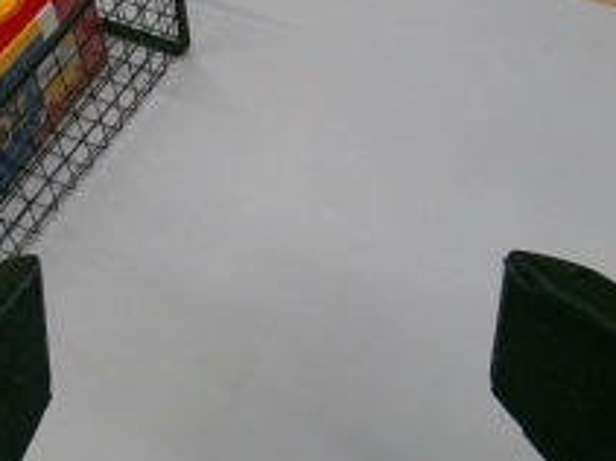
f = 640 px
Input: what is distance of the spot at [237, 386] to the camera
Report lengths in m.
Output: The camera is 0.238 meters from the spot at [237, 386].
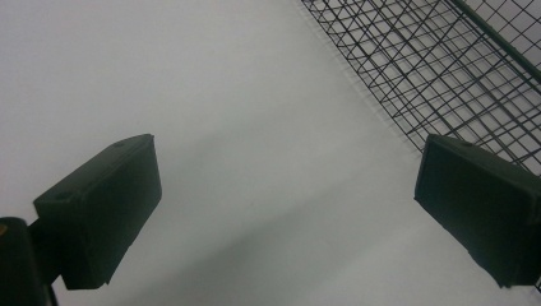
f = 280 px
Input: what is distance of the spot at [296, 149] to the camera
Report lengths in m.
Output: The camera is 0.170 meters from the spot at [296, 149].
